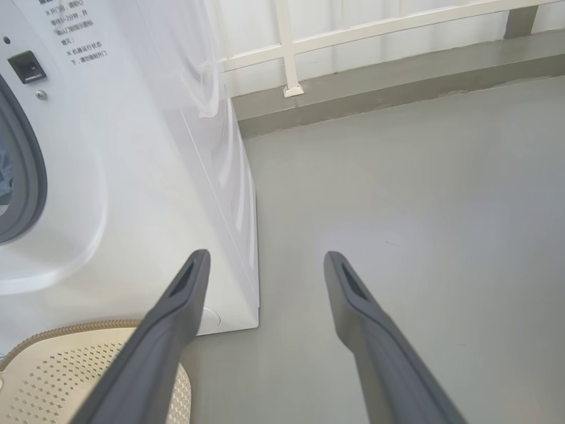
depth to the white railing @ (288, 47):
855 mm
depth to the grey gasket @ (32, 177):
266 mm
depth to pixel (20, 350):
391 mm
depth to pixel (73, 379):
454 mm
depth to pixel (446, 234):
560 mm
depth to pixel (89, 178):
273 mm
